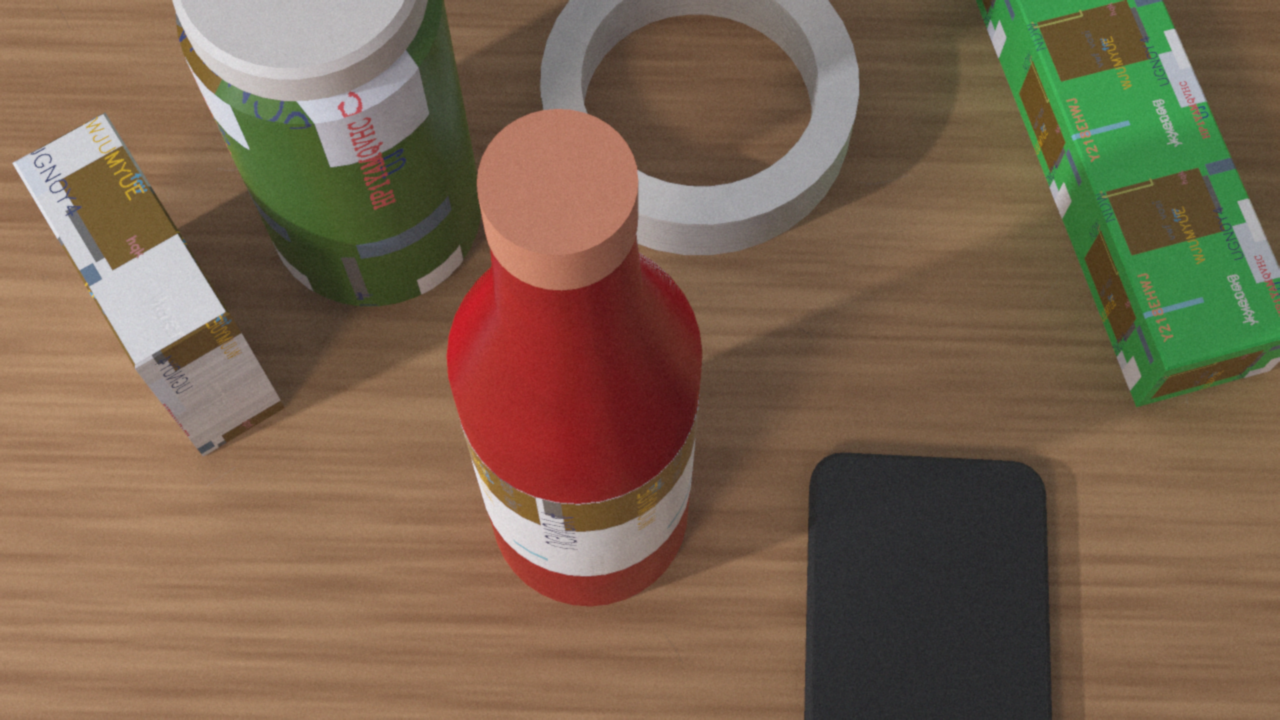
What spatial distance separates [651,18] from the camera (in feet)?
1.995

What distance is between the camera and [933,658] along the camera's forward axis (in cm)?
52.8

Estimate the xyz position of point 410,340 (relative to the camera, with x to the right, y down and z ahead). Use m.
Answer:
(-0.073, -0.006, 0.571)

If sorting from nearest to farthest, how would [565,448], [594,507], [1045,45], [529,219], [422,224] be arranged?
[529,219] → [565,448] → [594,507] → [422,224] → [1045,45]

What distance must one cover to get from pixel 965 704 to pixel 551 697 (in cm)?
12.1

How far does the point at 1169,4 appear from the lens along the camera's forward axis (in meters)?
0.613

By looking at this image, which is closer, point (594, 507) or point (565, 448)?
point (565, 448)

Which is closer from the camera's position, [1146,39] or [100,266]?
[100,266]

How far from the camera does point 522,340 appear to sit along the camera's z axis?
14.89 inches

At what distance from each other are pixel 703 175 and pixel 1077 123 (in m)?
0.120

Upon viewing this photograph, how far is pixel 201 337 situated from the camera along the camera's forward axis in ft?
1.605

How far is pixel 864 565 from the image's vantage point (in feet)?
1.765

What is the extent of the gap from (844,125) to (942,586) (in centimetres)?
14.8

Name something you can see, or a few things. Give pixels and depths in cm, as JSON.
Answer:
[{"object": "bottle", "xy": [575, 367], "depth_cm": 38.2}]

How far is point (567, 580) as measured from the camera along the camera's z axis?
0.512 metres

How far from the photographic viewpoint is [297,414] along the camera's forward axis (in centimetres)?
56.3

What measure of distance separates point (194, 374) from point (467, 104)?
0.480ft

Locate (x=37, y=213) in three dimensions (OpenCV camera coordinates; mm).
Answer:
(-196, -48, 586)
